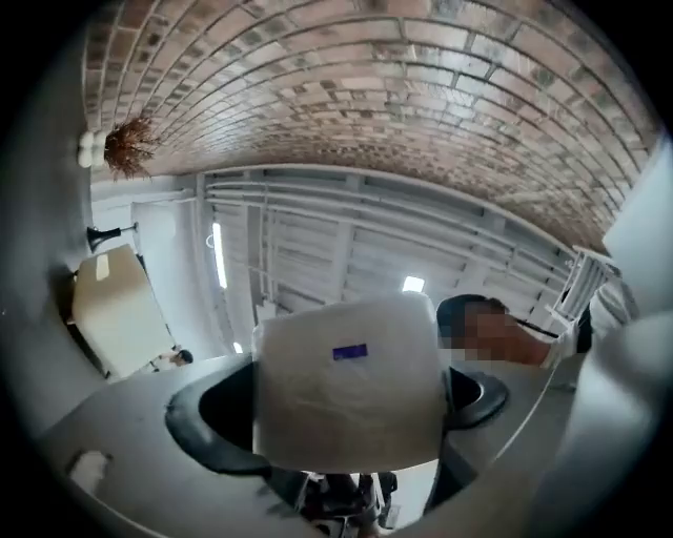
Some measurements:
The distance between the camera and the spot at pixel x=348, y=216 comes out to one hundred sixty-two centimetres.
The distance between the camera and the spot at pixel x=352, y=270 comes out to two hundred fifteen centimetres.
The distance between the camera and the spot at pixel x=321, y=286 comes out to two hundred thirty-nine centimetres.
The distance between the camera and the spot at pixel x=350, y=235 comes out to one hundred ninety-one centimetres.
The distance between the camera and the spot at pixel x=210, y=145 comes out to seventy-eight centimetres.
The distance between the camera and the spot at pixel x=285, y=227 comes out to two hundred twenty-seven centimetres.
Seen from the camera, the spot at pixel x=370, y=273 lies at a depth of two hundred eight centimetres.
